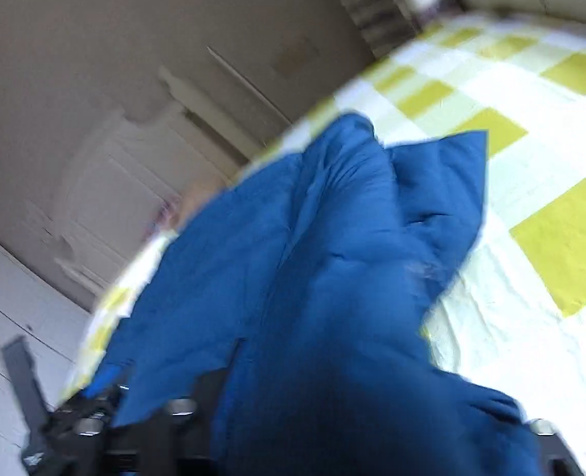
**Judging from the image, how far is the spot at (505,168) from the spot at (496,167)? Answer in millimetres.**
7 mm.

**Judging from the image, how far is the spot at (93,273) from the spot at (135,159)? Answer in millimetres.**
866 mm.

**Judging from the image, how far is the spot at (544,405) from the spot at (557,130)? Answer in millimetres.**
155 mm.

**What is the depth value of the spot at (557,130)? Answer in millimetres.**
134 mm.

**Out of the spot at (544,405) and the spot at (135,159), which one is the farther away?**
The spot at (135,159).

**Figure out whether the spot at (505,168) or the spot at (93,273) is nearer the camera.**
The spot at (505,168).

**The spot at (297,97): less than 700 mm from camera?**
No.

